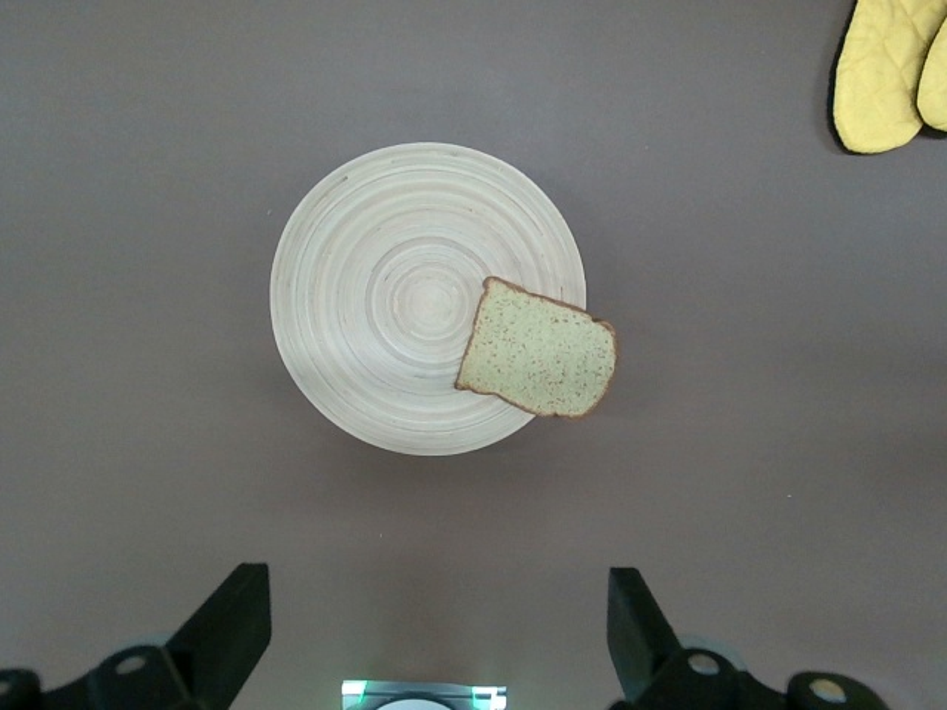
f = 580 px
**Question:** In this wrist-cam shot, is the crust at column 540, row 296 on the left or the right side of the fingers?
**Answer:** right

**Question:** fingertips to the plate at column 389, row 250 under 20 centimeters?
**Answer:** no

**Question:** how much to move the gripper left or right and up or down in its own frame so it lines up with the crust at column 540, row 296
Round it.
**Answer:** 7 centimeters right and 9 centimeters up

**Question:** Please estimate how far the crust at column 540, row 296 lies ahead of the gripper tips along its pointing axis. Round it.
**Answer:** about 39 centimeters

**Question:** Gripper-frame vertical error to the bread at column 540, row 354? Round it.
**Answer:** 4 centimeters up

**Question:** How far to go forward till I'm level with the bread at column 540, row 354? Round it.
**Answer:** about 39 centimeters

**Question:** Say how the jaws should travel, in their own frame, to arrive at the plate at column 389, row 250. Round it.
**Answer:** 8 centimeters left, 14 centimeters up and 41 centimeters forward

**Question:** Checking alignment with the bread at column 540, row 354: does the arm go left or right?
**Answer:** right

